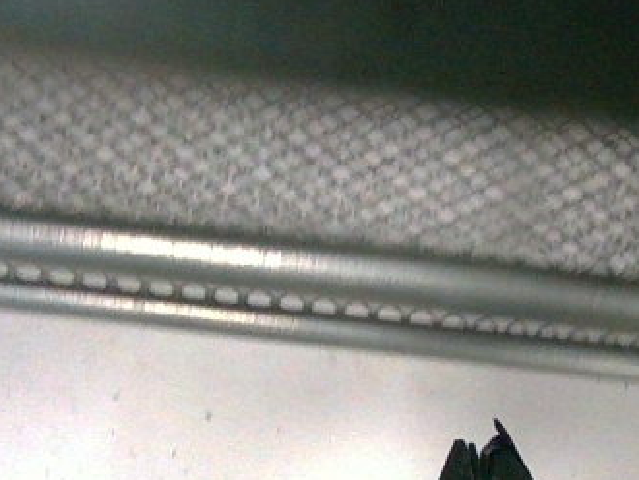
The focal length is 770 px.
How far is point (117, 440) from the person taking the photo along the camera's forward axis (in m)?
0.185

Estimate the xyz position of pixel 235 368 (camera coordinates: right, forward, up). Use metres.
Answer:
(-0.020, 0.186, -0.031)

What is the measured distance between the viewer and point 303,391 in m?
0.184

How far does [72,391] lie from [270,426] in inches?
1.89

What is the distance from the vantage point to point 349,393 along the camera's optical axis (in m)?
0.183

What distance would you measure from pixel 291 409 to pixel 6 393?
6.8cm

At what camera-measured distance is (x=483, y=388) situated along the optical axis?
0.592ft

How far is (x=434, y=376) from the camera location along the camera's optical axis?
182 mm

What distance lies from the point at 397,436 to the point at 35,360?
8.9 centimetres

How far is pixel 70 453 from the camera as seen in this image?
185 millimetres

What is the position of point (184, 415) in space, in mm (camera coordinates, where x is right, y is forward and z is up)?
(-32, 185, -42)

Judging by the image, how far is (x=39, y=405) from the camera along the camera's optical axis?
0.616 ft

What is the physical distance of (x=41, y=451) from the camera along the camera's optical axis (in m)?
0.186

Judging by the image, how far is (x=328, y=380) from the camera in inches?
7.24

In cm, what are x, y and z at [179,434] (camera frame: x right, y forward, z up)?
(-3.3, 18.4, -4.6)

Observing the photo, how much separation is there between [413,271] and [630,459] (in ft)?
0.257
